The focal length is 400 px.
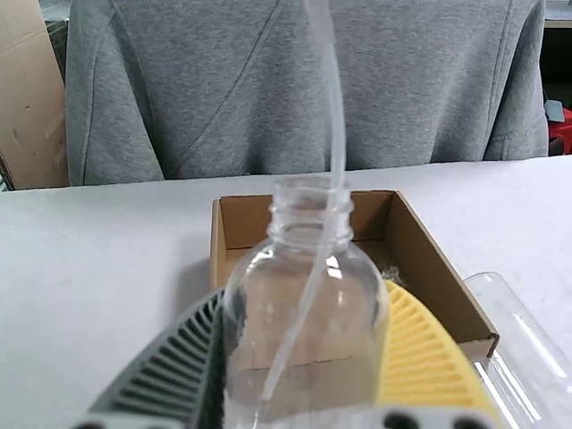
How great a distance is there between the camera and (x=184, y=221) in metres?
0.39

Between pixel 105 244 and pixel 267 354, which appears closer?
pixel 267 354

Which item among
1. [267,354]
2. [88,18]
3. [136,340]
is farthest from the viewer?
[88,18]

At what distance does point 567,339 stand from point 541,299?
0.131 feet

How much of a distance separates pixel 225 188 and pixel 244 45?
0.14 meters

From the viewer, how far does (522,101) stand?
0.49m

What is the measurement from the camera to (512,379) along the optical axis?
0.888 feet

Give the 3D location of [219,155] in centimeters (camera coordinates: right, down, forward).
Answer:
(-7.8, -7.4, 47.1)

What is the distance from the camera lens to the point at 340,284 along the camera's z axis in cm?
10.1

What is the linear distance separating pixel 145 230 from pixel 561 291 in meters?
0.37

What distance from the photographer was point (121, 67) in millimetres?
413

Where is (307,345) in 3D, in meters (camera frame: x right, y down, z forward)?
(0.005, 0.032, 0.101)

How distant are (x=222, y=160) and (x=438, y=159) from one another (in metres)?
0.28

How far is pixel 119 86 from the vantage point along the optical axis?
421 mm

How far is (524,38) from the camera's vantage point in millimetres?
450

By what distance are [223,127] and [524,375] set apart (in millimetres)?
356

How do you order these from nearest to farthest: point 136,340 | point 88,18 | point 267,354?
point 267,354
point 136,340
point 88,18

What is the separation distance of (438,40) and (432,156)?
6.06 inches

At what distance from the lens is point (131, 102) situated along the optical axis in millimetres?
432

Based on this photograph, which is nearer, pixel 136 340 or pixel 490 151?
pixel 136 340

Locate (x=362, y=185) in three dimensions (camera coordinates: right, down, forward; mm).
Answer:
(91, -39, 479)

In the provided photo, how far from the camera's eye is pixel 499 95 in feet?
1.55
